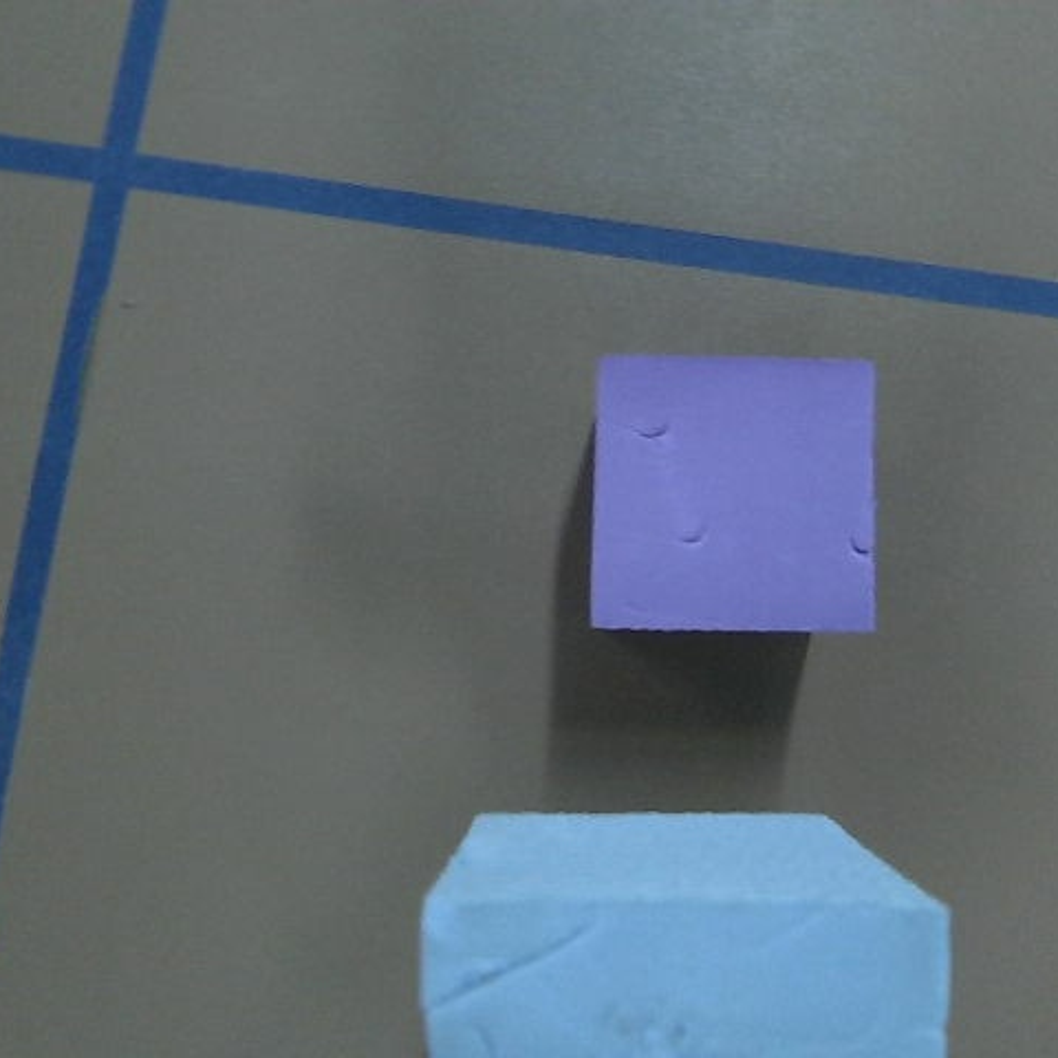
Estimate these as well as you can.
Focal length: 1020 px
Depth comparison between the blue block located at (682, 935) and the purple block located at (732, 494): which is farther?
the purple block
Set the gripper width for the purple block located at (732, 494): how wide is it? A rough figure will do.
6 cm
